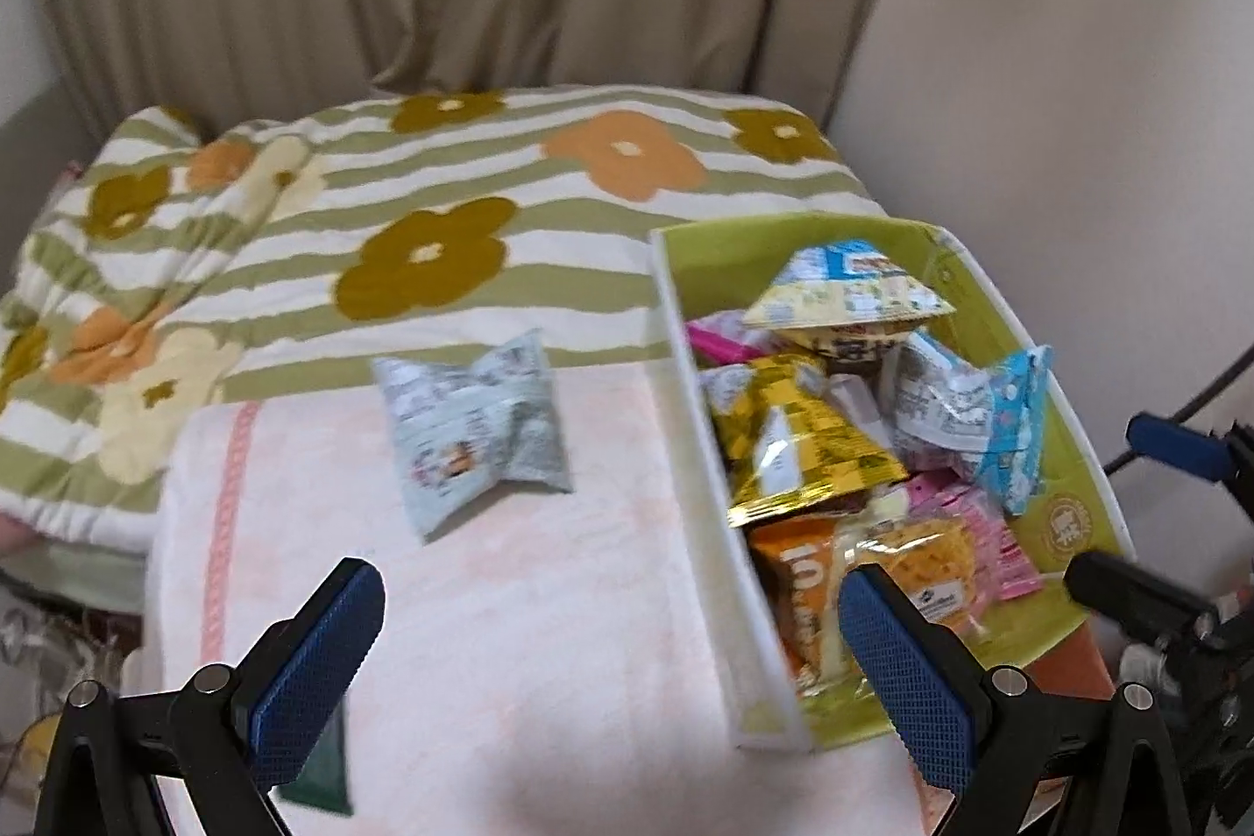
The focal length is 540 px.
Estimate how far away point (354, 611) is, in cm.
9.1
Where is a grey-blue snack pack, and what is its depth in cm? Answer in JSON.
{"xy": [474, 428], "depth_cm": 32.8}
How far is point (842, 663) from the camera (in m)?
0.243
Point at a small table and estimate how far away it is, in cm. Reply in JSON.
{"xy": [527, 709], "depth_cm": 28.4}
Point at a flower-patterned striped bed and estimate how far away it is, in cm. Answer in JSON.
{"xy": [439, 209], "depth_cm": 79.9}
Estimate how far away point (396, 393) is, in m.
0.334
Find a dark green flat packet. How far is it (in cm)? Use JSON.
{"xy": [321, 779], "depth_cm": 23.5}
